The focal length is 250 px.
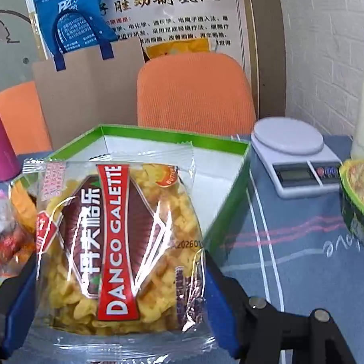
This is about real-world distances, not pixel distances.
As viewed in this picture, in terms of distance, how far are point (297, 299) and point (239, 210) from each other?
144 mm

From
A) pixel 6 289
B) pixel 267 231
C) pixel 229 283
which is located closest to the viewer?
pixel 6 289

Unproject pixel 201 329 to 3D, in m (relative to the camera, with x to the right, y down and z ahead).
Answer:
(0.012, 0.064, 0.095)

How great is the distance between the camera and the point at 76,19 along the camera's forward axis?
720 millimetres

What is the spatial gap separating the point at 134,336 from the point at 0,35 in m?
1.431

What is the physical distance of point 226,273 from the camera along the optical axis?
0.242m

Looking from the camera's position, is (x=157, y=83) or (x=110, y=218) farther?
(x=157, y=83)

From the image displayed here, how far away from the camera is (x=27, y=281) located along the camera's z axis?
0.074 meters

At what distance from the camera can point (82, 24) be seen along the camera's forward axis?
2.433ft

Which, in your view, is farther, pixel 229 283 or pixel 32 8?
pixel 32 8

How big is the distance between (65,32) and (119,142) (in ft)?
2.253

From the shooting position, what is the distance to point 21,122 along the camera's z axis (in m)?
0.862

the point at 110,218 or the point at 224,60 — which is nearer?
the point at 110,218

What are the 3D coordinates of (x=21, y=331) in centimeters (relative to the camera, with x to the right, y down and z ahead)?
(-5.2, 5.3, 6.0)

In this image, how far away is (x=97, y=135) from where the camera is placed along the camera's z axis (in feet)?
1.421

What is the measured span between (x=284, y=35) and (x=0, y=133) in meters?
1.080

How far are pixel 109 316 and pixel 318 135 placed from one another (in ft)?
1.521

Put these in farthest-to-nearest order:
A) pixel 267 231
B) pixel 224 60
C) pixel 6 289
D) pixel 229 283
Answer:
pixel 224 60 → pixel 267 231 → pixel 229 283 → pixel 6 289

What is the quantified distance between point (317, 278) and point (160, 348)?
20.9 cm

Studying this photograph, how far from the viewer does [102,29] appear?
736 millimetres

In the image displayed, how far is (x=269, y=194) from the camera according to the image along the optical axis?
34.5 cm

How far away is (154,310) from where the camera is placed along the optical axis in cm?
9.0

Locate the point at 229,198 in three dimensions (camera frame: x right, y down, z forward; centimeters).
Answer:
(5.1, 1.7, 25.5)
